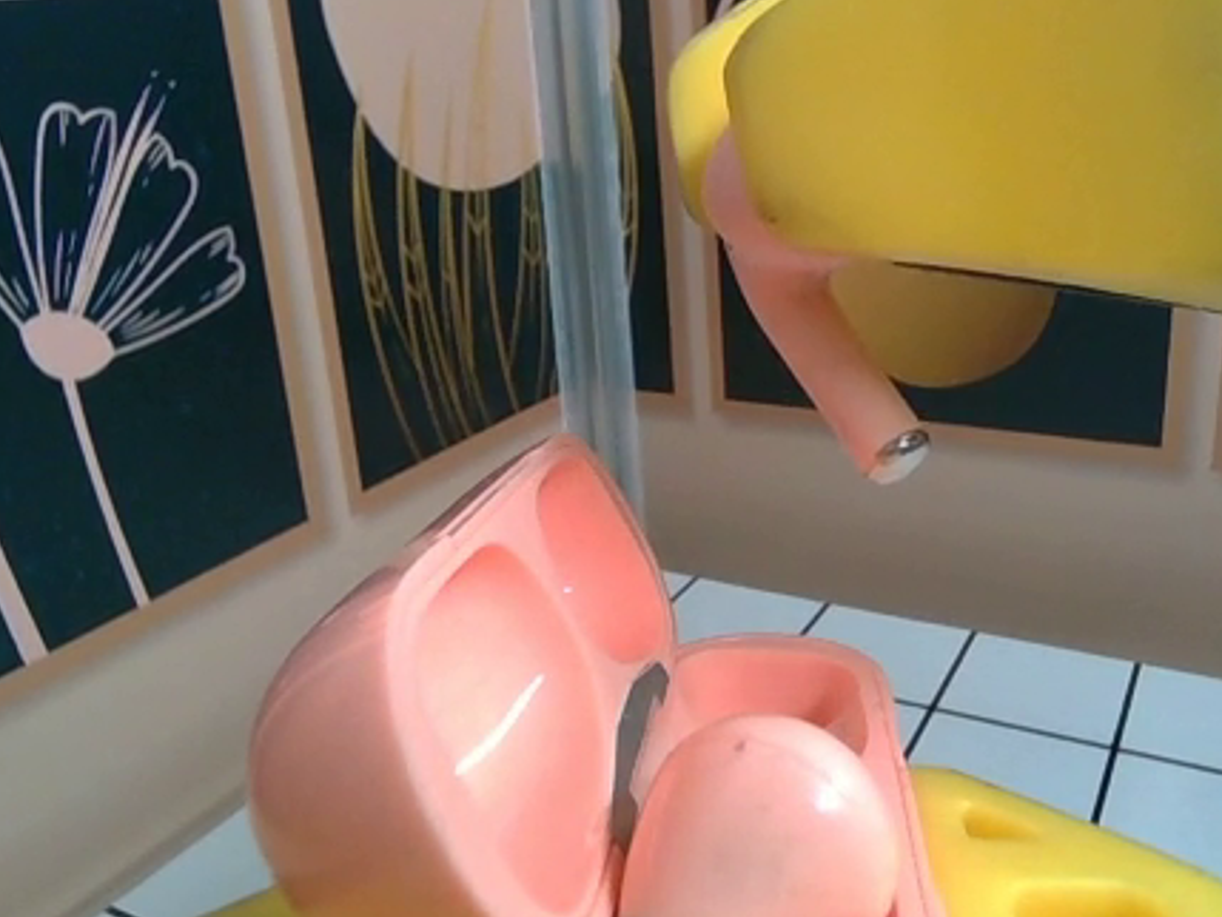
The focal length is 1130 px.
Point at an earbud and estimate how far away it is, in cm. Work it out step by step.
Location: (818, 340)
Endpoints: (713, 151), (905, 471)
Size in pixels = √((905 − 713)² + (471 − 151)²) = 373 px
True size ≈ 2.9 cm
Distance = focal length × true size ÷ size in pixels = 1130 × 2.9 ÷ 373 = 8.8 cm
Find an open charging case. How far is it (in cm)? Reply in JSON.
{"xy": [591, 824], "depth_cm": 6.8}
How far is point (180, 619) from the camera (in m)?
0.572
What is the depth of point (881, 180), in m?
0.075
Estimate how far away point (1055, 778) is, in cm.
57.0
